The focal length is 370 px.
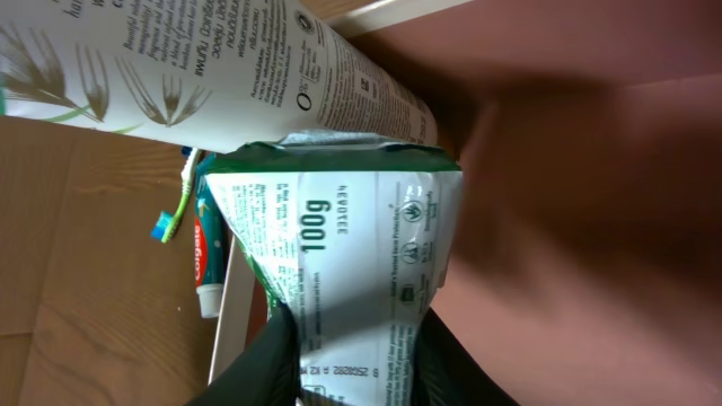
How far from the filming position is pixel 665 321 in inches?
5.17

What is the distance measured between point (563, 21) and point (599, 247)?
0.292 ft

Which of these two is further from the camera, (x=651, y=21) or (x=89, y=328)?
(x=89, y=328)

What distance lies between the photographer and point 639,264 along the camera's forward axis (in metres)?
0.139

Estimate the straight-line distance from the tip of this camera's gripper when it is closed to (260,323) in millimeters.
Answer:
67

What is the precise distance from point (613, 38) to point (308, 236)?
0.120 meters

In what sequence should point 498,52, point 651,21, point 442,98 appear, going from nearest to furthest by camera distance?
point 651,21
point 498,52
point 442,98

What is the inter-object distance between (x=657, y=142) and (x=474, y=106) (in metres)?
0.079

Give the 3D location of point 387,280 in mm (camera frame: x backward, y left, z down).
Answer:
(-78, -6, 17)

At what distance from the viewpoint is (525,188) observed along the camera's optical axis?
0.556ft

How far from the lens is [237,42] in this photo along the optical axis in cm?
9.6

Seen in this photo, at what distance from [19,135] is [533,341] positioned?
2.655 feet

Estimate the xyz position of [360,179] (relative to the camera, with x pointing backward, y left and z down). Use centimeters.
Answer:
(-7.2, -0.1, -0.4)

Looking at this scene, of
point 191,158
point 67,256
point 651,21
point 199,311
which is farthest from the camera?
point 67,256

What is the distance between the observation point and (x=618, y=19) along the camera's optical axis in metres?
0.109

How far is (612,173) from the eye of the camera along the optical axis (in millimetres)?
150

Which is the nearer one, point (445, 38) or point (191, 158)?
point (445, 38)

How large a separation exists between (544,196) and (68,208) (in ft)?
2.427

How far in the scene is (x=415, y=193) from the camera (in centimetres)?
7.1

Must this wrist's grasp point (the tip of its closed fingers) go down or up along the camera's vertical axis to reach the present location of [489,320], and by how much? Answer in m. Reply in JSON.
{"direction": "down", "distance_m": 0.021}

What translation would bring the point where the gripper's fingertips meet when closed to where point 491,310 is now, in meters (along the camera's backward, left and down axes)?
(-0.075, -0.062, 0.016)

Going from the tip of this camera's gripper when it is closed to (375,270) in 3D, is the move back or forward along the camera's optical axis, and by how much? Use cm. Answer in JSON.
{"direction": "back", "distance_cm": 1.8}

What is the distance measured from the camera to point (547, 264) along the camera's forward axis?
0.159 meters

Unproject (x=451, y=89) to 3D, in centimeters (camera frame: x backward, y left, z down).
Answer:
(-18.0, -4.6, -5.5)

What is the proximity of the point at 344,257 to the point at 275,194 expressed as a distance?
19mm

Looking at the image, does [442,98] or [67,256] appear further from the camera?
[67,256]

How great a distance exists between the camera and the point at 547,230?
0.161 metres
